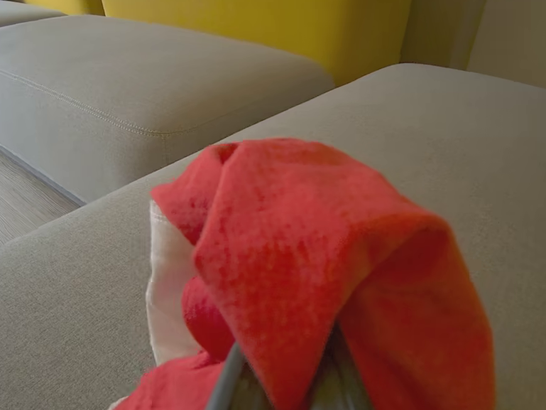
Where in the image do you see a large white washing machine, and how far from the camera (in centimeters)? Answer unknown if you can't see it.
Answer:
unknown
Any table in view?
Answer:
Nope
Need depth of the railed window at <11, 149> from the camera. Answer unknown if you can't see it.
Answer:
unknown
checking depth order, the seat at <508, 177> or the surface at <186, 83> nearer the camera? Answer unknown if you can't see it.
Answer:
The seat at <508, 177>
